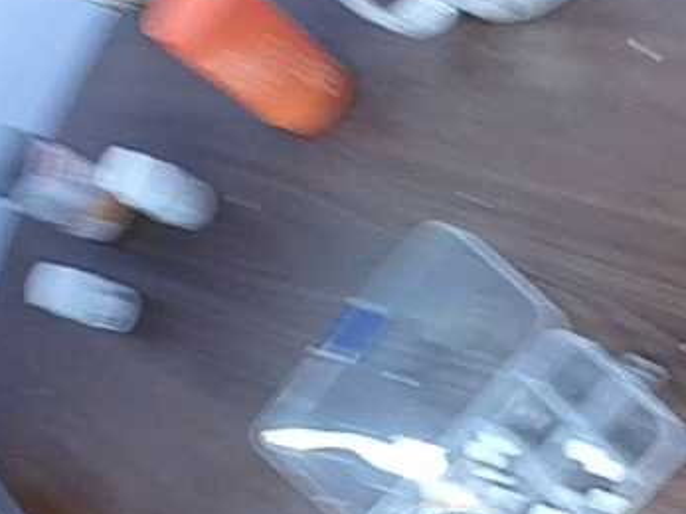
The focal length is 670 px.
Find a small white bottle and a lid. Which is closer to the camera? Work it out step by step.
Small white bottle: at (82, 297), depth: about 39.8 cm
Lid: at (362, 416), depth: about 28.8 cm
Compare the depths: 28.8 < 39.8
Closer: lid
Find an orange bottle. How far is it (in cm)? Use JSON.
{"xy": [222, 26], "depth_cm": 30.7}
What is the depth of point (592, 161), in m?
0.30
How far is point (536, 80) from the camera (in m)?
0.33
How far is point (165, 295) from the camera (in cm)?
41.8
